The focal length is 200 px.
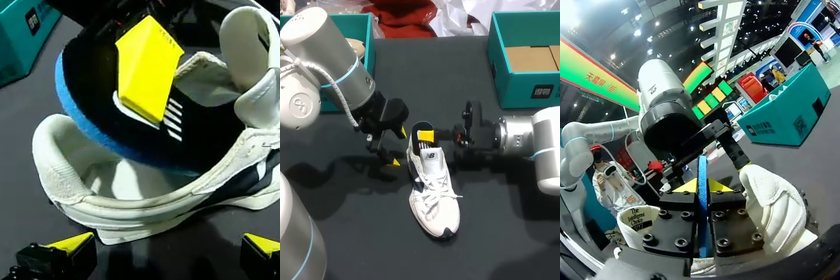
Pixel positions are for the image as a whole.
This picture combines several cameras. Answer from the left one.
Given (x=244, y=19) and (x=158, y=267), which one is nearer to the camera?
(x=244, y=19)

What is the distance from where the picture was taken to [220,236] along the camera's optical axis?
6.49 inches

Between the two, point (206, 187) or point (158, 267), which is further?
point (158, 267)

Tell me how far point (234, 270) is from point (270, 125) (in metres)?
0.143

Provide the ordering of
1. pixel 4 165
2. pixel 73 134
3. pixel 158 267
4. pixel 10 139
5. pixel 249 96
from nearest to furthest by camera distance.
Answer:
pixel 249 96, pixel 73 134, pixel 158 267, pixel 4 165, pixel 10 139

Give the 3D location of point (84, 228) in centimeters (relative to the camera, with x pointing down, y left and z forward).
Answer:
(8.6, 5.9, 18.4)

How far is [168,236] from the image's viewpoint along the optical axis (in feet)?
0.566

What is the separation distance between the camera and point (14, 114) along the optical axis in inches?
11.17

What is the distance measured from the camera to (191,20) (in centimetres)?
38.5

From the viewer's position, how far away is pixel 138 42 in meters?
0.073

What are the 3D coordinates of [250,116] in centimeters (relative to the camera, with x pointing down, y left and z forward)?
(-1.3, -5.1, 8.5)

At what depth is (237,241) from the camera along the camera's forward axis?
159mm

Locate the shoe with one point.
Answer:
(194, 166)

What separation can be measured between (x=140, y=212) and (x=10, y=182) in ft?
0.675

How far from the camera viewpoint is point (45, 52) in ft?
1.215

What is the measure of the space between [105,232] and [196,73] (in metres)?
0.149

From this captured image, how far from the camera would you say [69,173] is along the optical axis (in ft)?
0.323

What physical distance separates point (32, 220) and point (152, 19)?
0.222 m
